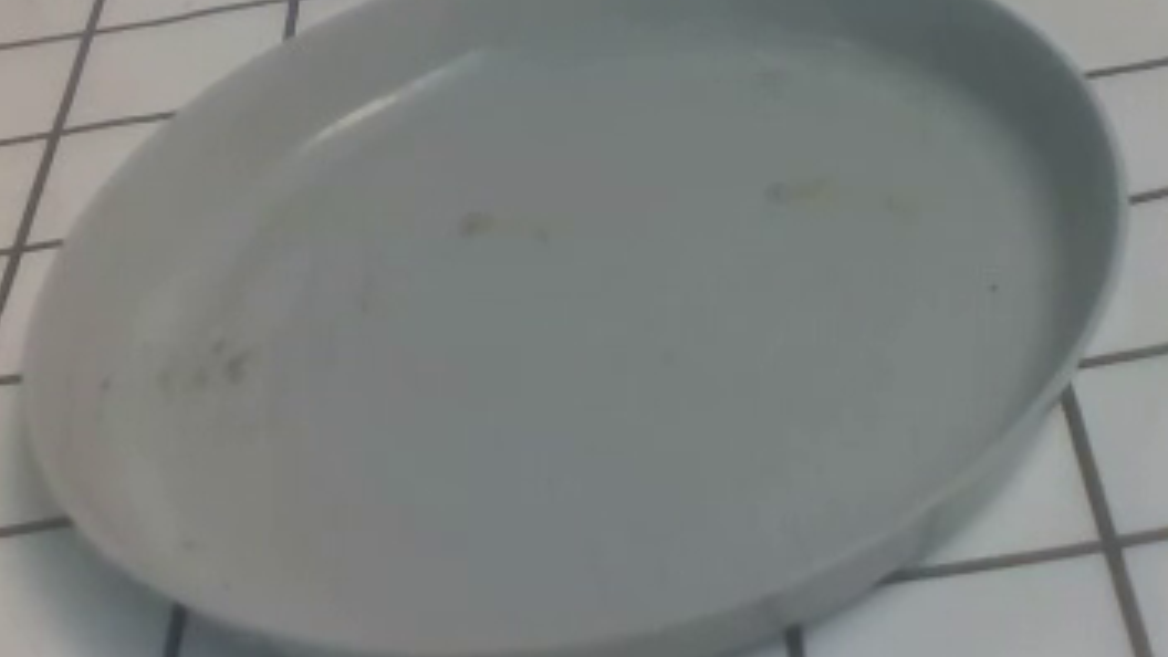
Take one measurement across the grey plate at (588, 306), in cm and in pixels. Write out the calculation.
True span ≈ 18.7 cm
Opposite edges: (30, 434), (1123, 197)
Apparent span = sqrt((1123 - 30)^2 + (434 - 197)^2) = 1118 px
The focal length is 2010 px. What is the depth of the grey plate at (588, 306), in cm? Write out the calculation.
Depth = focal length * true span / apparent span = 2010 * 18.7 / 1118 = 33.6 cm
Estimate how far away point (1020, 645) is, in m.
0.29
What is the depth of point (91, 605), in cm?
32.6
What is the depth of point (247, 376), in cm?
35.9
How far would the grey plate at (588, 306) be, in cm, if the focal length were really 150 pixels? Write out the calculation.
Depth = focal length * true span / apparent span = 150 * 18.7 / 1118 = 2.5 cm
